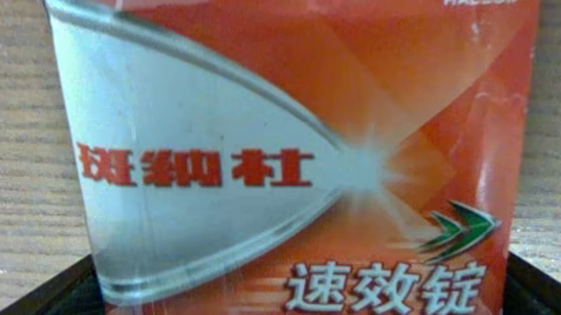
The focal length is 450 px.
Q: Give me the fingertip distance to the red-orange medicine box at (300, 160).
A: 1.8 in
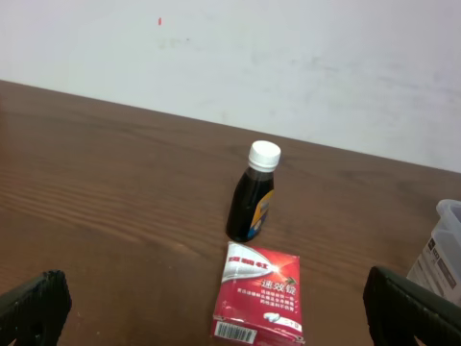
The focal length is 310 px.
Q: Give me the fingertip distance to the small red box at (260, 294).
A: 6.9 in
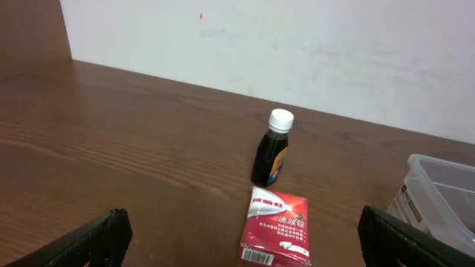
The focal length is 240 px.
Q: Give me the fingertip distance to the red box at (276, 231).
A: 6.7 in
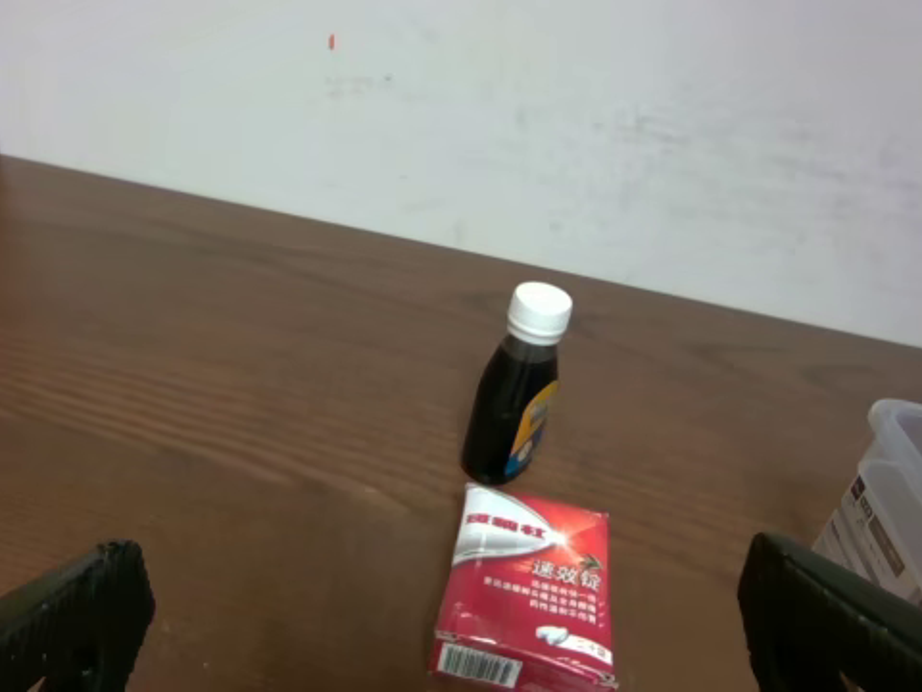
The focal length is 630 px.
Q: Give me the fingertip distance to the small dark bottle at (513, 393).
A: 9.1 in
